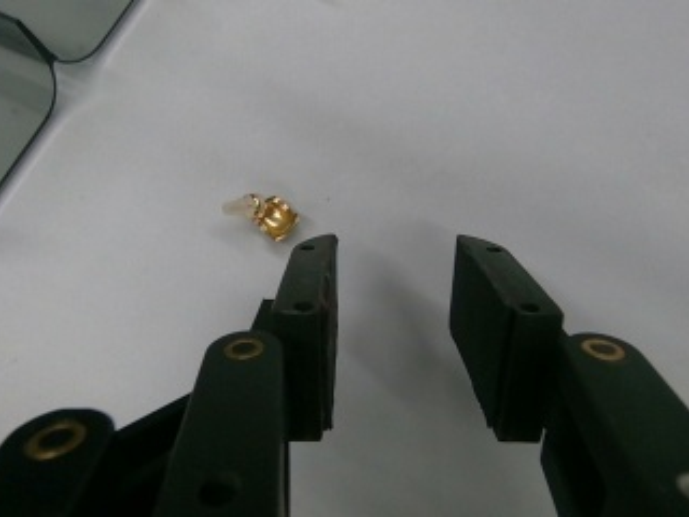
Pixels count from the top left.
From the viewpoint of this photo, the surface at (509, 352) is 0.071 metres away.
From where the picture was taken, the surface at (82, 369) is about 0.118 metres away.
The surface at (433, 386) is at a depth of 0.115 metres.
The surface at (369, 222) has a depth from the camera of 0.127 metres.
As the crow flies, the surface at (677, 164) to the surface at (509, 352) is 0.100 metres.
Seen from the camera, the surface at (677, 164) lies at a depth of 0.130 metres.
